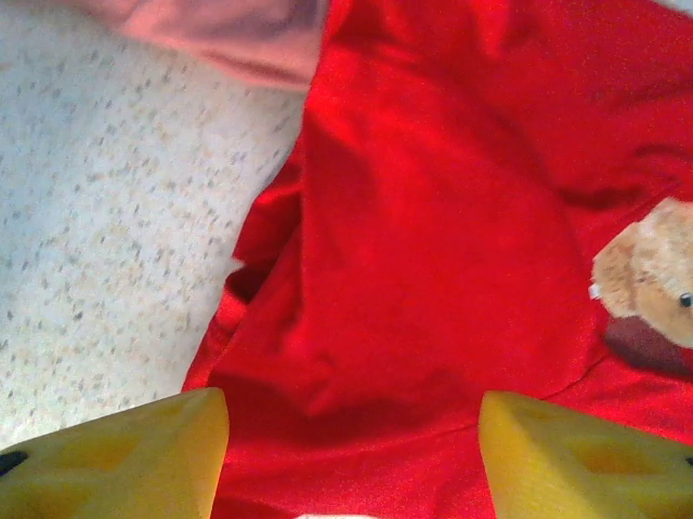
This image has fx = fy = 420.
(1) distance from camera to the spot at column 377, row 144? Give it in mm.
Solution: 167
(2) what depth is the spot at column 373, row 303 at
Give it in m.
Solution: 0.191
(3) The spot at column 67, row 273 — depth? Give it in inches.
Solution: 7.4
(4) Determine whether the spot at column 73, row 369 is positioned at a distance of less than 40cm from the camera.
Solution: yes
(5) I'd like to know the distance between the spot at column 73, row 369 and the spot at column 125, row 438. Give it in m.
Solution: 0.154
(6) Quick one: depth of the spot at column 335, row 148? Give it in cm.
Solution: 16.3
